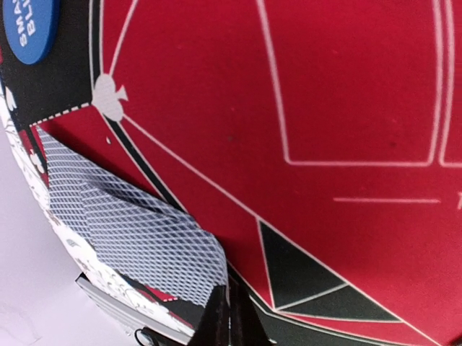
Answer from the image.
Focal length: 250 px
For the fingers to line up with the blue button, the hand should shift 0.07 metres left.
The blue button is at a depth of 0.06 metres.
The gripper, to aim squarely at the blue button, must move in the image up.
